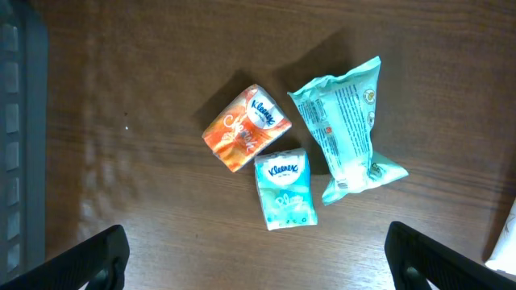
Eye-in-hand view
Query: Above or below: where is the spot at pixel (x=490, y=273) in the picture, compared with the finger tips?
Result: Below.
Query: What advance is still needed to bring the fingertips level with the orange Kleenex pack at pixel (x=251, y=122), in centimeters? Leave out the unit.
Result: 16.5
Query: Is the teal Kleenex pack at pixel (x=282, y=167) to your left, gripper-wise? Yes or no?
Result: No.
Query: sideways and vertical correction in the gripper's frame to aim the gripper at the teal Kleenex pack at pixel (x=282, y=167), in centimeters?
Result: right 2.3; down 5.7
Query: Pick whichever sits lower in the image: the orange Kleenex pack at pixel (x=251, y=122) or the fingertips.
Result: The fingertips.
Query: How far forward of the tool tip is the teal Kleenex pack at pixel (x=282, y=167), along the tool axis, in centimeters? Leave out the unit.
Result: 14.6
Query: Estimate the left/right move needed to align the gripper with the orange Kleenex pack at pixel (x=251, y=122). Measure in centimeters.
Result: left 0.7
